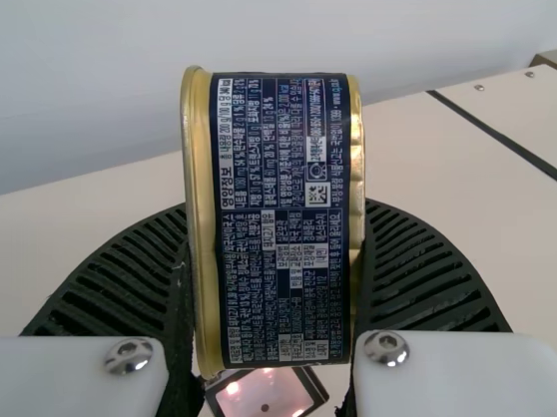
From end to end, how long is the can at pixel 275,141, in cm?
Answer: 8.0 cm
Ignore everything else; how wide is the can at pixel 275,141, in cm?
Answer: 4.7 cm
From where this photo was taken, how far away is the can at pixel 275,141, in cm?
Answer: 10.0 cm
